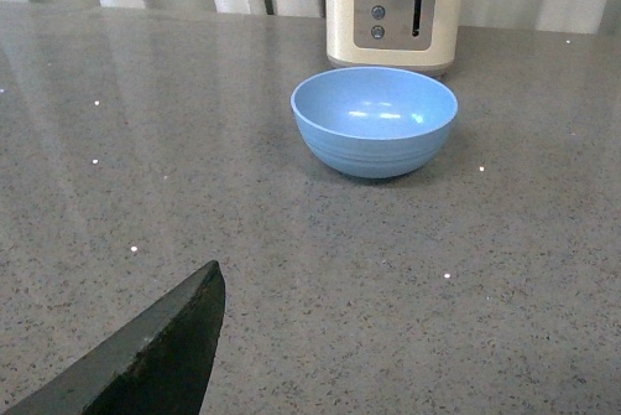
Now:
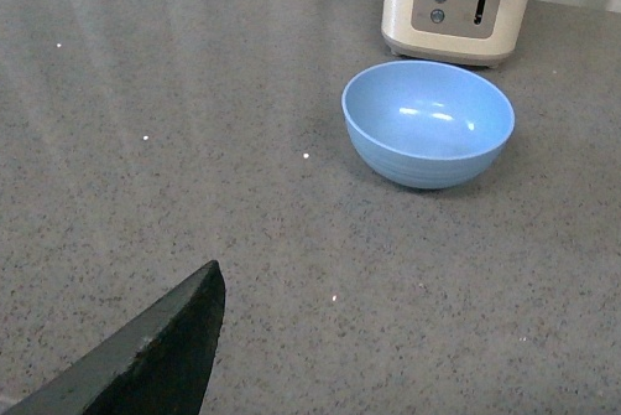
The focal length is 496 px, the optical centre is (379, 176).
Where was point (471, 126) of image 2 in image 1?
[419, 119]
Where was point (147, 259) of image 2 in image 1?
[100, 265]
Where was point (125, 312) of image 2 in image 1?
[76, 317]
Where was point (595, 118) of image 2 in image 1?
[536, 112]
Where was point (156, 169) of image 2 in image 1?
[107, 186]
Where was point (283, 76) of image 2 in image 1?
[234, 100]
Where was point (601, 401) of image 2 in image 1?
[573, 344]
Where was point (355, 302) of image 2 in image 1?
[319, 283]
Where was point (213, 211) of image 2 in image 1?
[168, 217]
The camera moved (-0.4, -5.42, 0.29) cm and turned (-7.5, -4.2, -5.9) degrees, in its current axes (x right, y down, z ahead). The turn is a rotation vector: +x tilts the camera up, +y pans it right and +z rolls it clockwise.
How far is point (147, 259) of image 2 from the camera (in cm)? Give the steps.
Same point in image 1: (100, 265)
Lens distortion: small
With the camera's turn undone = (100, 265) rotated by (7.5, 4.2, 5.9) degrees = (145, 171)
Parallax in y = 171 − 259 = -88 px
Pixels from centre = 171 − 176 = -5 px
Depth = (focal length × move down − pixels from centre × move ahead) / parallax = (496 × (-5.42) − (-5) × 0.29) / (-88) = (-2688.32 − (-1.45)) / (-88) = -2686.87 / (-88) = 30.5 cm
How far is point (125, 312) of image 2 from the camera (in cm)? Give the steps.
Same point in image 1: (76, 317)
Lens distortion: small
With the camera's turn undone = (76, 317) rotated by (7.5, 4.2, 5.9) degrees = (121, 217)
Parallax in y = 217 − 312 = -95 px
Pixels from centre = 217 − 176 = 41 px
Depth = (focal length × move down − pixels from centre × move ahead) / parallax = (496 × (-5.42) − 41 × 0.29) / (-95) = (-2688.32 − 11.89) / (-95) = -2700.21 / (-95) = 28.4 cm
